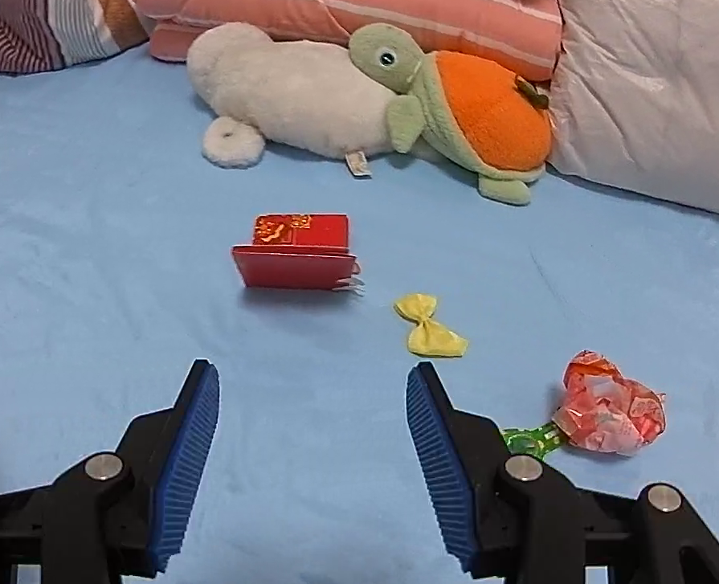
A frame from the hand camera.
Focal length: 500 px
the spot at (635, 117) vs the red envelope at (297, 259) farther	the spot at (635, 117)
depth reading for the blue bed at (8, 255)	0.42m
Euclidean the spot at (67, 354)–the red envelope at (297, 259)	0.21m
more distant: the spot at (289, 482) or the spot at (332, 300)	the spot at (332, 300)
camera-to-spot at (178, 168) distance	0.52m
